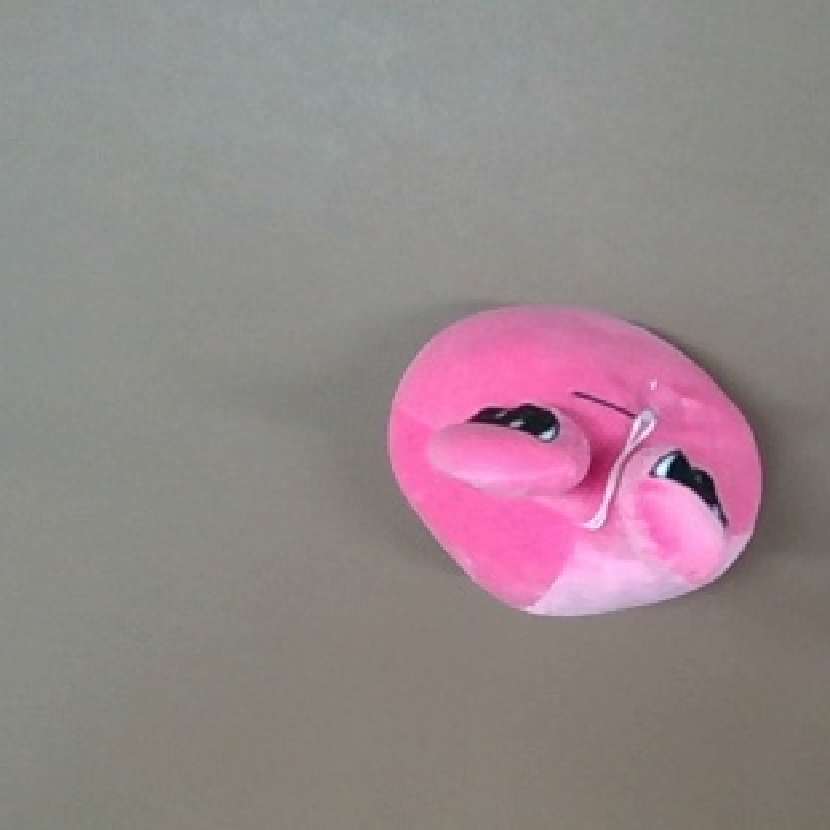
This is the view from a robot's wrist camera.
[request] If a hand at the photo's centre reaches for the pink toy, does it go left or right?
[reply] Right.
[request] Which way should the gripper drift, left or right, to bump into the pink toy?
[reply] Right.
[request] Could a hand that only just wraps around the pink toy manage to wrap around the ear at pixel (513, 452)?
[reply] Yes.
